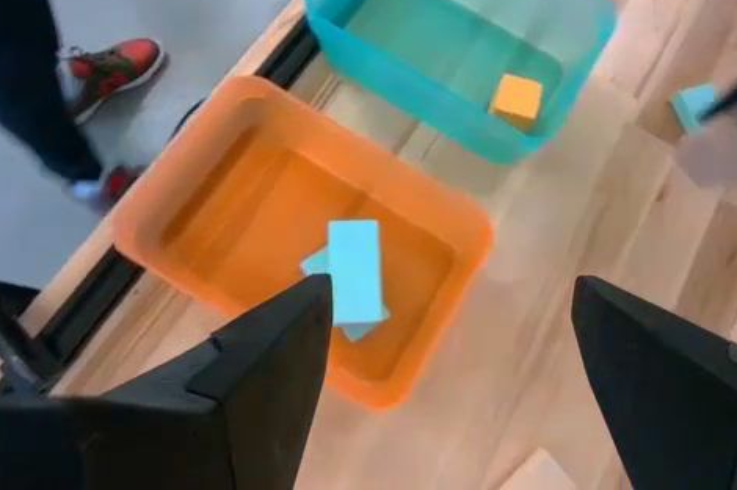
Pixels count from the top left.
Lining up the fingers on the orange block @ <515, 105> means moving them 58 mm right and 5 mm up.
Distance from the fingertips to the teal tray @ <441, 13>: 350 mm.
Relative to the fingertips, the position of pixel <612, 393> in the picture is lower.
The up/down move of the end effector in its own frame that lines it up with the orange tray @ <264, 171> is 38 mm down.
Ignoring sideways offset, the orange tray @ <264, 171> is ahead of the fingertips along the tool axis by 247 mm.
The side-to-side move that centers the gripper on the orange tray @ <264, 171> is 118 mm left.
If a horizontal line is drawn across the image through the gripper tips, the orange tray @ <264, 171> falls above it.
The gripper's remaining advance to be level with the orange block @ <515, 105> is 263 mm.
